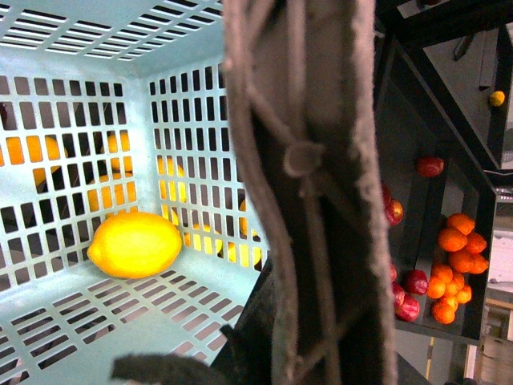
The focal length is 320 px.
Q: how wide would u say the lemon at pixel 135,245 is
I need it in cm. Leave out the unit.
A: 8.0
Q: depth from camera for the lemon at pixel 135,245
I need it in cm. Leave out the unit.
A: 29.0
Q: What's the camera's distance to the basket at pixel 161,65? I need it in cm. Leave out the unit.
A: 29.2
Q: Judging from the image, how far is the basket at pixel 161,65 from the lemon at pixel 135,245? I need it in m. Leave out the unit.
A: 0.166
